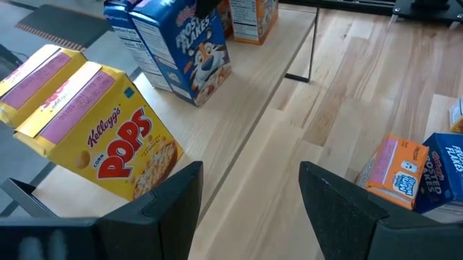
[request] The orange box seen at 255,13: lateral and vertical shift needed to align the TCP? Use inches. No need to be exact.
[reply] right: 1 in / up: 4 in
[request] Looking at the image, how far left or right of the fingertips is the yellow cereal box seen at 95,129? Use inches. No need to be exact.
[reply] left: 4 in
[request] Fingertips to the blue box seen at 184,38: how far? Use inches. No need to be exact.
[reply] roughly 7 in
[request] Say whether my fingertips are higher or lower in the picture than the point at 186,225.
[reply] higher
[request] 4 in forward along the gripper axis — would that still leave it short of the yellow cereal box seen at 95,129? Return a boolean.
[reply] false
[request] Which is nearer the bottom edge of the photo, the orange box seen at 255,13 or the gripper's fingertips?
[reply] the gripper's fingertips
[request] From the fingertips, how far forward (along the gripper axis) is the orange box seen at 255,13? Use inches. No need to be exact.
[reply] roughly 9 in
